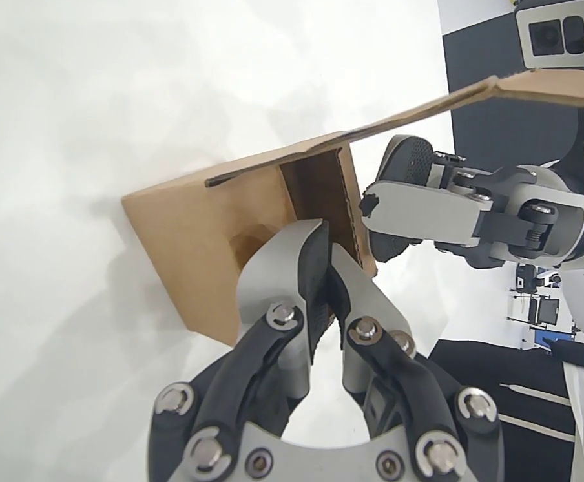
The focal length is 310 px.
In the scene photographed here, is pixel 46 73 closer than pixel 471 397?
No

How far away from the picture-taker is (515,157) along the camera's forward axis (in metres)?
0.883

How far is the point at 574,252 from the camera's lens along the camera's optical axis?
16.7 cm

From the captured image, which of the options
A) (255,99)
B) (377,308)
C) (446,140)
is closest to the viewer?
(377,308)

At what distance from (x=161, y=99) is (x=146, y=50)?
0.96 inches

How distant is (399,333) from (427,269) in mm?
386

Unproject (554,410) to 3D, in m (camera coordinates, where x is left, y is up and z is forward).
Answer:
(-0.458, -0.298, 0.468)

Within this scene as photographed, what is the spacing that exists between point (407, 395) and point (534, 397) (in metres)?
0.646

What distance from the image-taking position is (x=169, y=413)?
0.073 meters

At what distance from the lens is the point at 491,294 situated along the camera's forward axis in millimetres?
4017

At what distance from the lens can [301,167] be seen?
0.466ft

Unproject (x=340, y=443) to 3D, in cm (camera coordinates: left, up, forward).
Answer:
(-4.6, -19.7, 28.8)

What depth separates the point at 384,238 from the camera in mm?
145

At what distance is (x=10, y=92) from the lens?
0.424 feet

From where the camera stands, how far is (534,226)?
0.120 metres

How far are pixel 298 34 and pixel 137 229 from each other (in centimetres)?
19.4

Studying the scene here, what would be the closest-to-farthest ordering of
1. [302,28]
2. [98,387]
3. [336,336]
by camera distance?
[98,387] < [302,28] < [336,336]

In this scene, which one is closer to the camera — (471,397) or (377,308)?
(471,397)

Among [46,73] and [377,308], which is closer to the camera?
[377,308]

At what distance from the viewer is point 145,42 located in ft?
0.544

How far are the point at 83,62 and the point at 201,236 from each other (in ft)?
0.332

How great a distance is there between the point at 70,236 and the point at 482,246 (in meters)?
0.190

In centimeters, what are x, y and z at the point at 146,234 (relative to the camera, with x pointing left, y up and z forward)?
(7.1, 0.3, 15.8)
